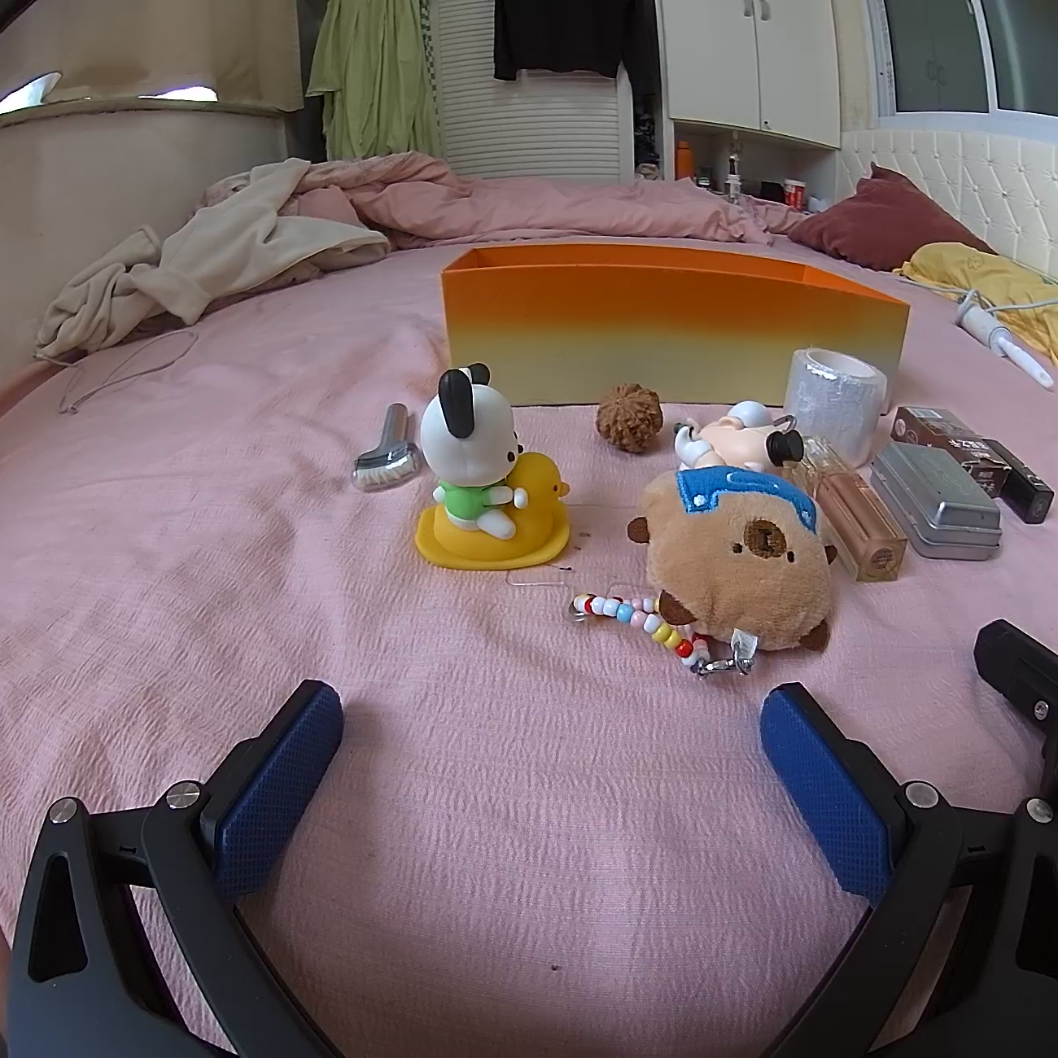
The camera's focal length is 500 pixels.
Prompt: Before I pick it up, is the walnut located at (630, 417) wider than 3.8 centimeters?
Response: no

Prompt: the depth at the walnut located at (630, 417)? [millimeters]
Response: 185 millimeters

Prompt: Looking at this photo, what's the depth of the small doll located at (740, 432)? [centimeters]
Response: 15 centimeters

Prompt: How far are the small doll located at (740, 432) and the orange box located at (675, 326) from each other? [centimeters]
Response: 8 centimeters

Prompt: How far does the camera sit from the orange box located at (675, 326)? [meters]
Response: 0.20 meters

